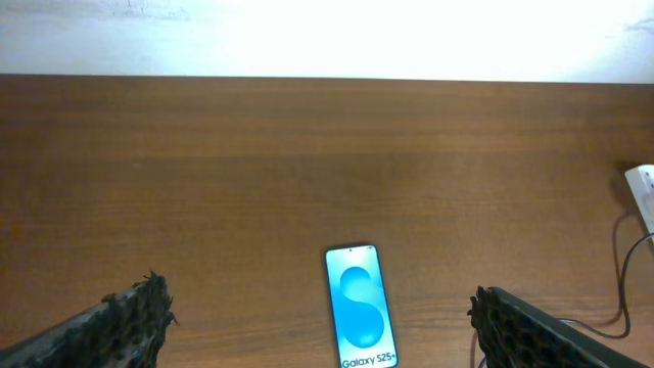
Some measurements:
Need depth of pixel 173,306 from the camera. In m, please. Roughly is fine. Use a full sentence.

From the lens, pixel 173,306 is about 0.42 m away.

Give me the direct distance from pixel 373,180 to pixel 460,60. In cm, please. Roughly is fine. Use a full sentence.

Measured point to point, pixel 373,180 and pixel 460,60 are 26 cm apart.

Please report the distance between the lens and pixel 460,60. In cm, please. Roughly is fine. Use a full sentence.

The camera is separated from pixel 460,60 by 57 cm.

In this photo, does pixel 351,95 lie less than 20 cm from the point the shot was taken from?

Nope.

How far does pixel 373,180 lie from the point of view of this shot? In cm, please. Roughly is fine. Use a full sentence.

The depth of pixel 373,180 is 52 cm.

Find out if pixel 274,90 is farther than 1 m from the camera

Nope.

